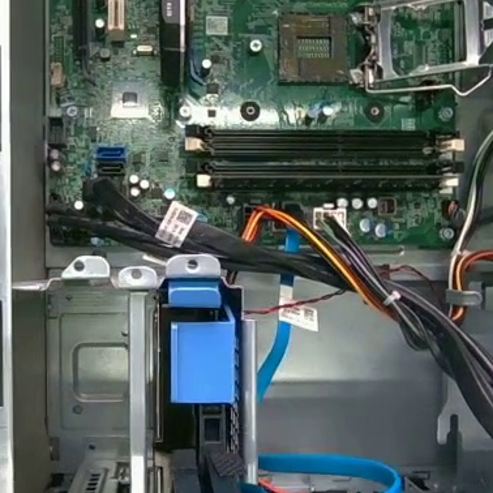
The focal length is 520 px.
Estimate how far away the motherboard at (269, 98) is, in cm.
30.9
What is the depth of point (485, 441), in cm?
26.6
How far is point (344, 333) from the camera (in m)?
0.326
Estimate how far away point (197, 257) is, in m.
0.165
